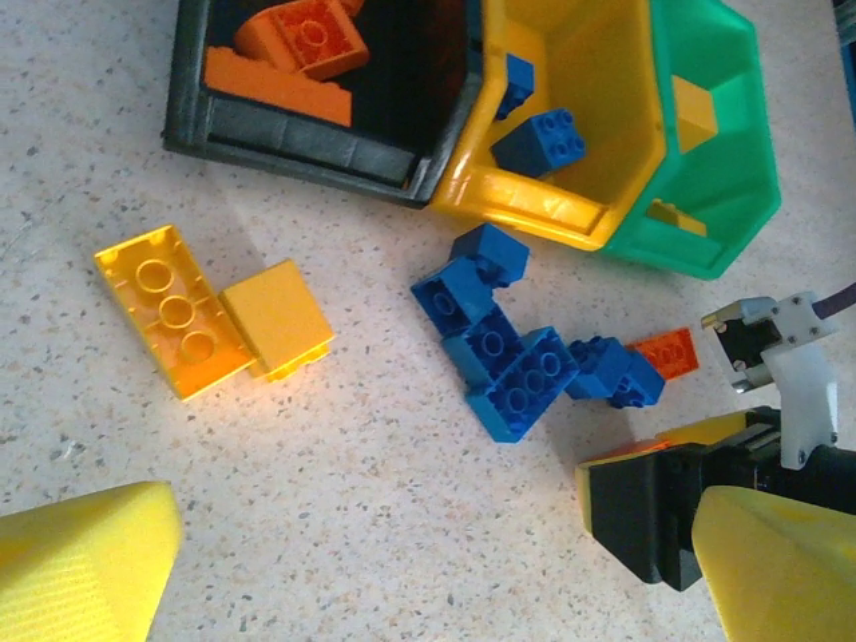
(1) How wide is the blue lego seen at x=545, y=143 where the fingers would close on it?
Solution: 3.2cm wide.
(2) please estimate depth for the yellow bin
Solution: Estimated at 32.9cm.
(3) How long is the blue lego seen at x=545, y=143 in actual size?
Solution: Estimated 4.9cm.
